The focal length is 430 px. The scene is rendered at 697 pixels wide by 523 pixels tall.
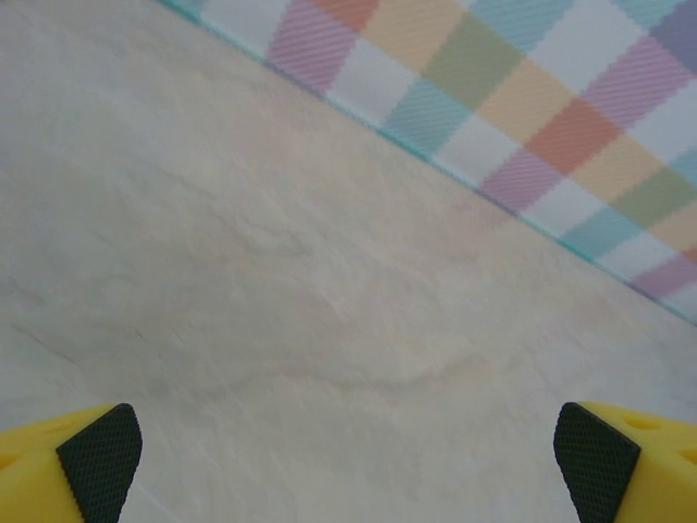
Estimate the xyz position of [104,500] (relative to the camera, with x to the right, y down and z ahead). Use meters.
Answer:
(-0.046, 0.045, 0.081)

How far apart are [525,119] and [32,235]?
1.791 feet

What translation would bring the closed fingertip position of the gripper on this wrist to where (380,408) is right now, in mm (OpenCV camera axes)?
(30, 81, 248)

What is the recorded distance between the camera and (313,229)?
40.8cm

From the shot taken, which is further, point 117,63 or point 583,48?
point 583,48

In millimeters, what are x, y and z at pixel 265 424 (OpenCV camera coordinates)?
(-52, 109, 289)

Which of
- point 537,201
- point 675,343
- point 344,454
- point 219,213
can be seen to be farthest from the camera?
point 675,343

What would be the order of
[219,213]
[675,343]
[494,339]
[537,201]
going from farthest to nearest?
[675,343]
[537,201]
[494,339]
[219,213]

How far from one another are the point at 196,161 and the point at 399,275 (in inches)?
8.69

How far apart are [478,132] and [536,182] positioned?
12.3cm

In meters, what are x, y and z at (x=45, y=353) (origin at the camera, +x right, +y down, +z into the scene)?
(-0.173, 0.053, 0.246)

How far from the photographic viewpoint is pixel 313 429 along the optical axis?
30.4 cm

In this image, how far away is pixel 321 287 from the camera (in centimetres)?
37.6

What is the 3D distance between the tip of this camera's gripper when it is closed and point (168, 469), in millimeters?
203

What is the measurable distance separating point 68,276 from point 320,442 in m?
0.203

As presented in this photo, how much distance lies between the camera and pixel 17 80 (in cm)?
33.1

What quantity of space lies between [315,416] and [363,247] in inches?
7.05

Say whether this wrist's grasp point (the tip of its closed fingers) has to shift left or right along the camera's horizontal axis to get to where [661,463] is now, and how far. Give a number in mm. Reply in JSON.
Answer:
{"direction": "right", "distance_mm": 47}

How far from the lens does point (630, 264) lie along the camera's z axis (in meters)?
0.709

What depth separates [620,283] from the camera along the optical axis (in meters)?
0.697

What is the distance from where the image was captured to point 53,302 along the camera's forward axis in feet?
0.860

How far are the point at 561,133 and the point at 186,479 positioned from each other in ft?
1.884

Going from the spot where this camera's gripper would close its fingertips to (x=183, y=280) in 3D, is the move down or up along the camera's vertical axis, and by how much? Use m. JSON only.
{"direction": "up", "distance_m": 0.022}

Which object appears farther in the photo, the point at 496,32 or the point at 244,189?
the point at 496,32

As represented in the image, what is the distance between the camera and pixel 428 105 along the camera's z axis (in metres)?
0.553

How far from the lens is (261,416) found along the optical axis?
290 millimetres

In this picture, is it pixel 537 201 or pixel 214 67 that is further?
pixel 537 201
